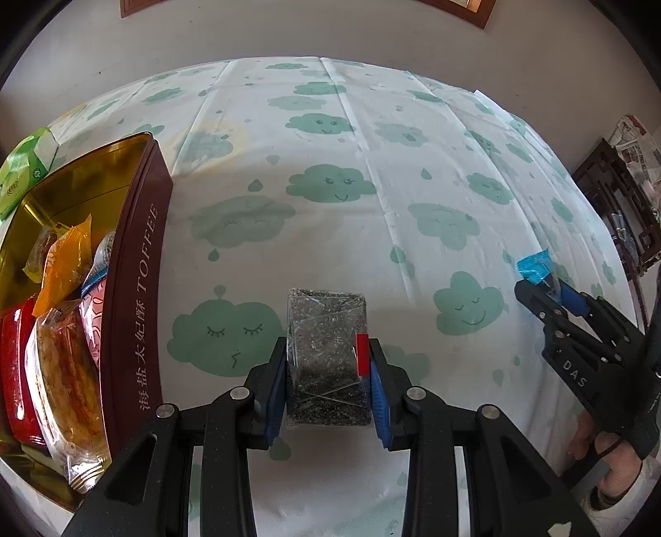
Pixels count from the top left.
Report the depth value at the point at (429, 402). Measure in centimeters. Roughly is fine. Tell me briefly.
Measured from the camera, the point at (429, 402) is 7 cm away.
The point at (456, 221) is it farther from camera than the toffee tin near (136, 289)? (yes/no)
Yes
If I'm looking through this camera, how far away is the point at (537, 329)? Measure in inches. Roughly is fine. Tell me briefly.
Looking through the camera, the point at (537, 329) is about 6 in away.
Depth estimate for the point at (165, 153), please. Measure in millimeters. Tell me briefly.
The point at (165, 153) sits 182 mm from the camera.
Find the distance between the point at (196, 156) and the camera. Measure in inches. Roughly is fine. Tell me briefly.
The point at (196, 156) sits 7 in from the camera.
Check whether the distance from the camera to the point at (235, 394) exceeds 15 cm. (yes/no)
No
